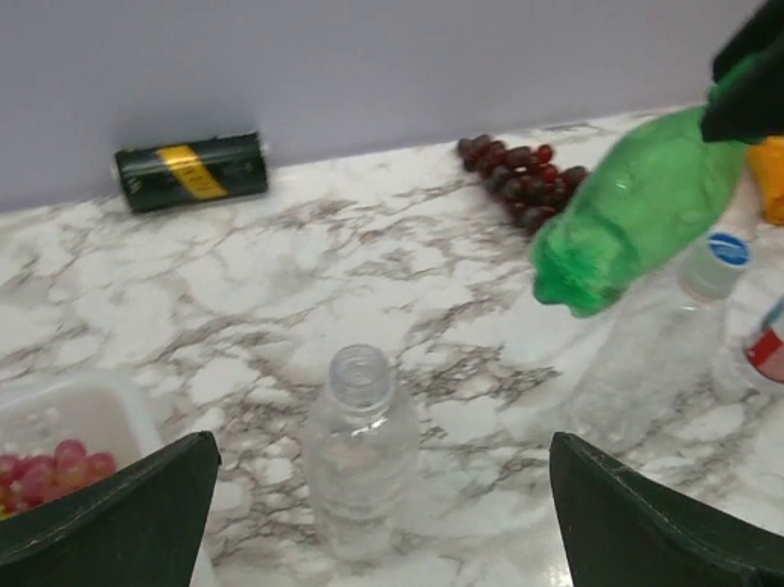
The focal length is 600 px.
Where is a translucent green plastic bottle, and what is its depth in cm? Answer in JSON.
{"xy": [664, 183], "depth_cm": 26.7}
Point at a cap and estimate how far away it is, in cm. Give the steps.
Pixel: (717, 262)
Opposite edges: (695, 294), (734, 236)
Size in the image = √((734 - 695)² + (294 - 236)²) = 70 px
True size ≈ 3.8 cm
Depth = focal length × true size / size in the image = 600 × 3.8 / 70 = 32.6 cm
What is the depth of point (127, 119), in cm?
55.3
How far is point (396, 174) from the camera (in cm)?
65.5
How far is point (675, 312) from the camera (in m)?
0.350
